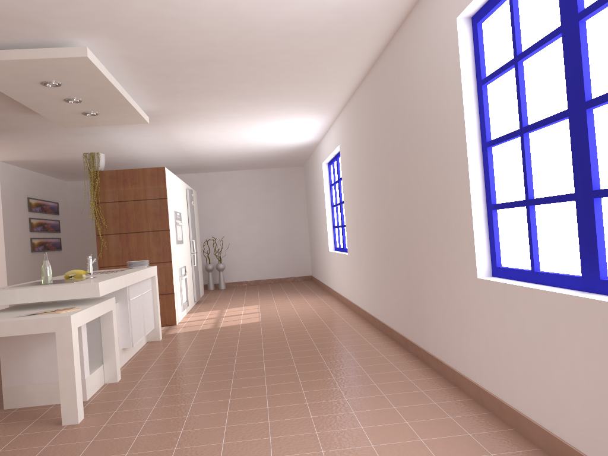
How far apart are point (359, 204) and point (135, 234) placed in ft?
9.33

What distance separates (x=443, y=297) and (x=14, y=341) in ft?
9.45

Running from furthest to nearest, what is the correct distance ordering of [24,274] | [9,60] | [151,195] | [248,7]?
[24,274], [151,195], [9,60], [248,7]

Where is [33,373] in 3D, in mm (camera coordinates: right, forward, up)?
(-1828, 3559, -985)

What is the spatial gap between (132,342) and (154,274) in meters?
1.13

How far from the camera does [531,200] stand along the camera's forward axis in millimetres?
2432

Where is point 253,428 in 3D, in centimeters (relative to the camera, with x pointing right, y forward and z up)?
(-27, 282, -108)

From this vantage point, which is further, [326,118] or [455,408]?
[326,118]

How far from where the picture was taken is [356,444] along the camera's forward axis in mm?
2518

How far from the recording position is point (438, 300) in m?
3.53

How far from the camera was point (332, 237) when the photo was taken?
8.56m

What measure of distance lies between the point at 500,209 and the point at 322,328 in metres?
3.18

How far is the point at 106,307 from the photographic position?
3.88 meters

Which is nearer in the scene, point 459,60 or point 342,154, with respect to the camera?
point 459,60

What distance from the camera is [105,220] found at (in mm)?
6555

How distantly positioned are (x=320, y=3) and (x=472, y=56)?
1.08 meters

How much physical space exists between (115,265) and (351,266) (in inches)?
116

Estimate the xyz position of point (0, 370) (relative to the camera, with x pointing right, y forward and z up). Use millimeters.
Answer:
(-2742, 4754, -1289)

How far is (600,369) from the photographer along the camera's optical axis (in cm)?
189

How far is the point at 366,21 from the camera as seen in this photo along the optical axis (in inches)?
148

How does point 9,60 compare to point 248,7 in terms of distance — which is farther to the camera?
point 9,60

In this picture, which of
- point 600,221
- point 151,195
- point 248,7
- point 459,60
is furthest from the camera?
point 151,195

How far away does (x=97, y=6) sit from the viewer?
3.20 meters
